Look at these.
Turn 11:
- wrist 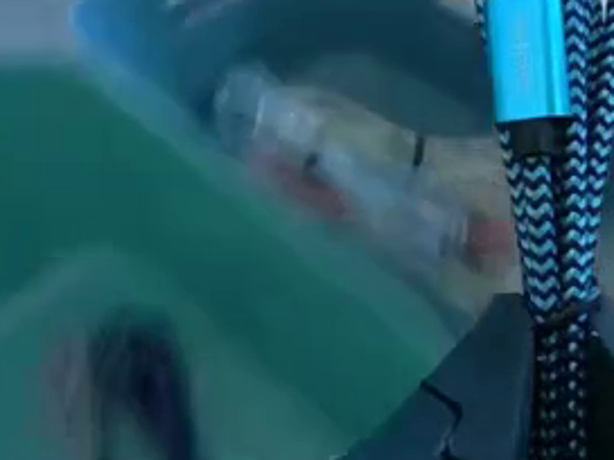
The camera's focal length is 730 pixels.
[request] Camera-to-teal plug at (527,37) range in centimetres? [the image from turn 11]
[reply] 8.7 cm.
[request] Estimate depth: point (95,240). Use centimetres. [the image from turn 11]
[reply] 40.8 cm.
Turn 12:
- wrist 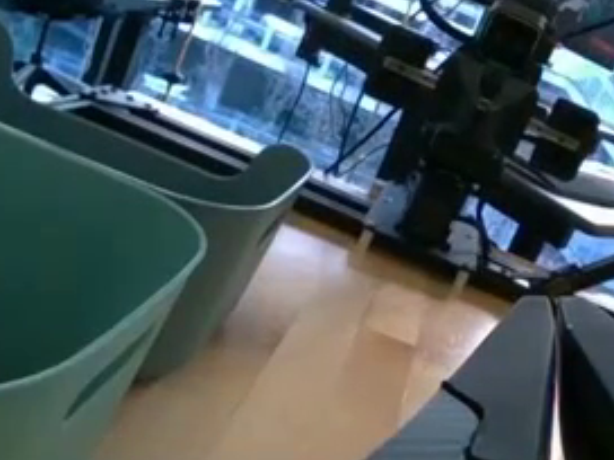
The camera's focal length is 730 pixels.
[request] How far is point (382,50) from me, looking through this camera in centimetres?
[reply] 60.9 cm.
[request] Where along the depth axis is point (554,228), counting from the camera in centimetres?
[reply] 99.7 cm.
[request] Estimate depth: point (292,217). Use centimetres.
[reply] 77.4 cm.
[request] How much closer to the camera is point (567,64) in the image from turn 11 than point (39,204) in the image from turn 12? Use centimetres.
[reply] 27.7 cm.
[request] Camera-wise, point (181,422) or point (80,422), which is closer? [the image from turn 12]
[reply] Point (80,422).
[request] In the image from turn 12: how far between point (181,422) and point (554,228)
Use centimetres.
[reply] 71.8 cm.
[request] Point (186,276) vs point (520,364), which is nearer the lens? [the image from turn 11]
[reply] Point (520,364).
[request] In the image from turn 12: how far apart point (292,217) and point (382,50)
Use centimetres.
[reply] 22.7 cm.
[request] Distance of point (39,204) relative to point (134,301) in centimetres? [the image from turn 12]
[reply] 6.1 cm.
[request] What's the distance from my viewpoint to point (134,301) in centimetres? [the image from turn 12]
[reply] 35.8 cm.
